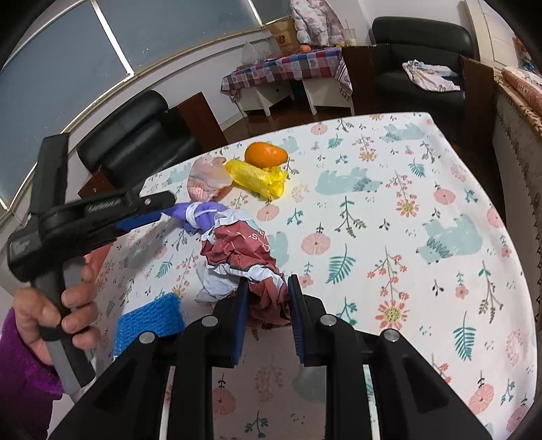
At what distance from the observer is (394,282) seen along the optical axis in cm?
11.7

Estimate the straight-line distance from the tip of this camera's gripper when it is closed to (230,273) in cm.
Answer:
2.9

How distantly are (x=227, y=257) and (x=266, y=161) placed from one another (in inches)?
6.04

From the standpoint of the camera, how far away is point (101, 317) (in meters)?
0.19

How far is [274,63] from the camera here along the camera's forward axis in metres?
1.20

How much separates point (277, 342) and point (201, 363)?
7.9 cm

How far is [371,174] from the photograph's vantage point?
7.23 inches

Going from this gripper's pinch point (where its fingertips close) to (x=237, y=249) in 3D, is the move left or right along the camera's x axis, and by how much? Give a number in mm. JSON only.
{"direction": "left", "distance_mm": 19}

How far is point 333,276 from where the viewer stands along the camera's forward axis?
0.452 feet

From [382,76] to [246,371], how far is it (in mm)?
1347

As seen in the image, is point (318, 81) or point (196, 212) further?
point (318, 81)

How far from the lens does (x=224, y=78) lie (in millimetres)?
1631

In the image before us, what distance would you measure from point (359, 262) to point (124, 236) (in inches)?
13.44

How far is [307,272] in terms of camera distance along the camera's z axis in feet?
0.48

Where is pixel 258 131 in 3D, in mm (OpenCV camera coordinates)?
(-92, -817, 1596)

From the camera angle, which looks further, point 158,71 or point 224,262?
point 158,71

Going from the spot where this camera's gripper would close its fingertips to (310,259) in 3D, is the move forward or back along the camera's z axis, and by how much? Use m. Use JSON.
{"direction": "forward", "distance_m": 0.024}

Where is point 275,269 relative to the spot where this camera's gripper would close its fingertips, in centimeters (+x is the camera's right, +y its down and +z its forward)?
(0.2, -1.4, -1.2)

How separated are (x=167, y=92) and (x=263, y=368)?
2.00 metres

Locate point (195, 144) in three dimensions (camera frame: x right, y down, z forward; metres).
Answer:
(-0.426, -0.490, 1.075)

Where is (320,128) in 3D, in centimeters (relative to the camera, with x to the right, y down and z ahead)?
(6.9, -13.8, 25.5)

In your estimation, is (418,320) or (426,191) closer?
(418,320)

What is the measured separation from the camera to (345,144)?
0.748ft

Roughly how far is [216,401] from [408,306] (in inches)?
5.53

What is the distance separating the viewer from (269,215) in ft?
0.65

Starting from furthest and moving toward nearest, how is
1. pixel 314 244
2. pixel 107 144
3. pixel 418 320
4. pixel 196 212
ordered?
pixel 107 144 > pixel 196 212 > pixel 314 244 > pixel 418 320

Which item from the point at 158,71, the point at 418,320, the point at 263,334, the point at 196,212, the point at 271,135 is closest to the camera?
the point at 418,320
